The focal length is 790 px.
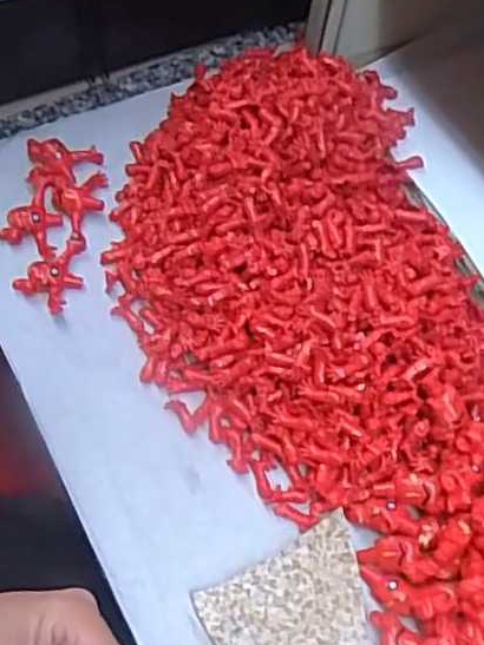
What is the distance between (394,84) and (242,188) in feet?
0.470

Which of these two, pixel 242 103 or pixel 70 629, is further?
pixel 242 103

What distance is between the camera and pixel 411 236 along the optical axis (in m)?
0.463

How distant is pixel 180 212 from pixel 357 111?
127 mm

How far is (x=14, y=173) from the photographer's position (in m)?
0.482

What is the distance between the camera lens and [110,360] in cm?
43.7

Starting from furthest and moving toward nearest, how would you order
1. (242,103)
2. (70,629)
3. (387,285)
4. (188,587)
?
1. (242,103)
2. (387,285)
3. (188,587)
4. (70,629)

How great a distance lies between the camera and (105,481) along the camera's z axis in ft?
1.315

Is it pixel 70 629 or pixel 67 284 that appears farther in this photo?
pixel 67 284

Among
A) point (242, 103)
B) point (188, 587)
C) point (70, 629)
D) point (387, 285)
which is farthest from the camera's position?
point (242, 103)

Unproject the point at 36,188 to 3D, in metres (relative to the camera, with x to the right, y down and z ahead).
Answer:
(-0.126, -0.082, 0.479)

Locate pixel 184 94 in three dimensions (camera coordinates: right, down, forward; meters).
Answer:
(-0.038, -0.149, 0.523)

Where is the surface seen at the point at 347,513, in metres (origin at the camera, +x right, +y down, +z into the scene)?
(0.054, 0.098, 0.402)

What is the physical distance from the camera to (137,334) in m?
0.444

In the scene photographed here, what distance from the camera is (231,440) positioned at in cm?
41.4

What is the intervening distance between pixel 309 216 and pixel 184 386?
0.122 m

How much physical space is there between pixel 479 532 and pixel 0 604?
222mm

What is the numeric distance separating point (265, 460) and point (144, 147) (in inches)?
8.60

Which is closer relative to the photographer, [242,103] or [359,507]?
[359,507]

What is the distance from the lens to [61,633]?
288 mm

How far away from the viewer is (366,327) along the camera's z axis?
422 mm

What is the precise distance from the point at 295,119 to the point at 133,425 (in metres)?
0.201

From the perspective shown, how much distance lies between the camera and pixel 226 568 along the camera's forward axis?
0.380 meters
